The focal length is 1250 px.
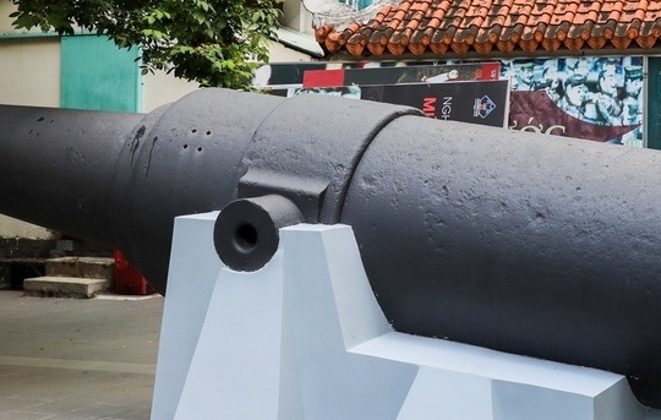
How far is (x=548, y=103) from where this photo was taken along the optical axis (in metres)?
10.1

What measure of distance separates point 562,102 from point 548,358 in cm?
563

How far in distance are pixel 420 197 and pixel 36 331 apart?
6.02m

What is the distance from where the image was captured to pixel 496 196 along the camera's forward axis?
4766 millimetres

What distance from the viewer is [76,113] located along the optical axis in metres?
6.14

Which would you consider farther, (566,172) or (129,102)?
(129,102)

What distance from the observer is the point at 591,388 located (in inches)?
176

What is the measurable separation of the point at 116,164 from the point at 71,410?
1720 millimetres

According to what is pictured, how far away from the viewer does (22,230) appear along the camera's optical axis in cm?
1367

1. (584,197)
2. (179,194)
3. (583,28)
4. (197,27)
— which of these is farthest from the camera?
(583,28)

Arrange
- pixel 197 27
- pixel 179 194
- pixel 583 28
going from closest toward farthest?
pixel 179 194 < pixel 197 27 < pixel 583 28

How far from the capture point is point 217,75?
7.88 m

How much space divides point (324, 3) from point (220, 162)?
18.5ft

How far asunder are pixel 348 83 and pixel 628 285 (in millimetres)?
6548

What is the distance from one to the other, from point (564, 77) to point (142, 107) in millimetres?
4328

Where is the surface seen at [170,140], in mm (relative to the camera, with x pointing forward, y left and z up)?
(5640, 707, 312)

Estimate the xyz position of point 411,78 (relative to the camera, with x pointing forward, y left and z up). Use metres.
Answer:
(10.43, -0.68, 1.10)

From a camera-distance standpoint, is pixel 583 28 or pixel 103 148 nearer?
pixel 103 148

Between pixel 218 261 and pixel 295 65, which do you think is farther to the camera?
pixel 295 65

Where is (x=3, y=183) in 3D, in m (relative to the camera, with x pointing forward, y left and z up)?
(6.25, 1.59, 0.13)

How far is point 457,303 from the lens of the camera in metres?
4.86

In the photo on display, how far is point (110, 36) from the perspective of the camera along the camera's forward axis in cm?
794

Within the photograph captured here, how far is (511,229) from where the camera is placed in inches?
185
